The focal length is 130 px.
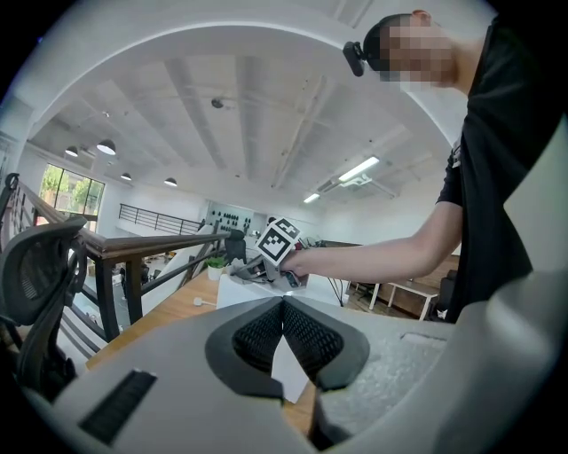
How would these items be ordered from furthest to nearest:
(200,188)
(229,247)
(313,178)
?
(200,188)
(313,178)
(229,247)

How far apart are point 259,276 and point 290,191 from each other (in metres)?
6.083

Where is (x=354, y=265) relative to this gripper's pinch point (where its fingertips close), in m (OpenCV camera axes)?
(0.126, 0.019, 0.125)

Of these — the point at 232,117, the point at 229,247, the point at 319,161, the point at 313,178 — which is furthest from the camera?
the point at 313,178

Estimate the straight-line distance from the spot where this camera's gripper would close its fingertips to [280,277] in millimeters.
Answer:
179

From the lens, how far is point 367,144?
2441 mm

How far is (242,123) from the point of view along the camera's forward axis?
8.728ft

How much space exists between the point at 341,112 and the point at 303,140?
1.096 meters

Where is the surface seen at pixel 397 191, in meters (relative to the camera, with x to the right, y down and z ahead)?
(3.129, -1.002, 3.028)

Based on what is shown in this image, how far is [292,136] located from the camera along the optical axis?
2.980m

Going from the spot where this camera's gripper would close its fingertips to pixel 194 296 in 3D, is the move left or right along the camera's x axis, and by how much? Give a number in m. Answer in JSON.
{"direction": "left", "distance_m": 0.480}

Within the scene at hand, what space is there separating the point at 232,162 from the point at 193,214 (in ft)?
9.711

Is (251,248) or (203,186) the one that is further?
(203,186)

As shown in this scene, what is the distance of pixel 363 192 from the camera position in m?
4.022

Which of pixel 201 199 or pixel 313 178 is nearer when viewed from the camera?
pixel 313 178

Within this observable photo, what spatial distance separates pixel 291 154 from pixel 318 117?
1.329 metres

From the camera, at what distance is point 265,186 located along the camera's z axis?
5.958 meters

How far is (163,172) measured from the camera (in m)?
4.790

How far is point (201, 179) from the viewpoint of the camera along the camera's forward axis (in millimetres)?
5405

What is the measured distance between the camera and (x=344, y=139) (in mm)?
2554

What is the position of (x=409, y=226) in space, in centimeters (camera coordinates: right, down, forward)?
(304.6, -3.3, 257.8)

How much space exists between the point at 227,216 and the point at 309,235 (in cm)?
399.2

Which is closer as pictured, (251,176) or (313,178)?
(313,178)

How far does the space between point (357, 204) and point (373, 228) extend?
120.1cm

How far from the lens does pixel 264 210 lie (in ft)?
19.503

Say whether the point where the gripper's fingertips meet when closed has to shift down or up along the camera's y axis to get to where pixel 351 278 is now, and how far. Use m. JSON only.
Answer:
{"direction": "down", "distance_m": 0.050}

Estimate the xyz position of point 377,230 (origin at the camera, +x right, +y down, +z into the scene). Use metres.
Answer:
(2.726, 0.091, 3.479)
